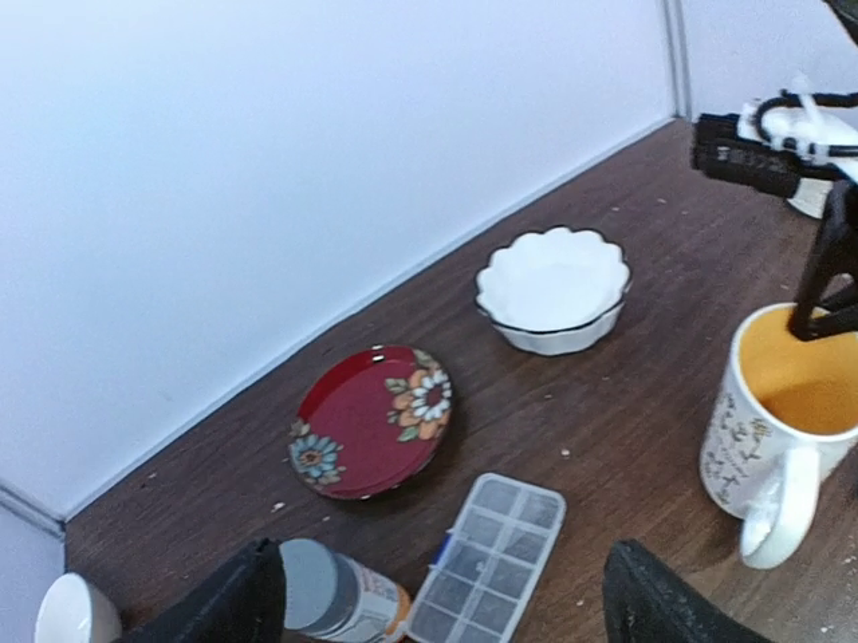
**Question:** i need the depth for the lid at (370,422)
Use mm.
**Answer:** 391 mm

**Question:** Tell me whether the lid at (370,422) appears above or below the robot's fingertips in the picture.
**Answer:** above

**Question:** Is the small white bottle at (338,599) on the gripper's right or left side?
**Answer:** left

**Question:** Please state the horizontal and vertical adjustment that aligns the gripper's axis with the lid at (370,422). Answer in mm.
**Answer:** 66 mm left, 146 mm down

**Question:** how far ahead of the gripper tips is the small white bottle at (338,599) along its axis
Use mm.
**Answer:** 62 mm

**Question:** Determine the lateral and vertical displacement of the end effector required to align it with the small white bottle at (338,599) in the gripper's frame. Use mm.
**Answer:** 54 mm left, 118 mm down

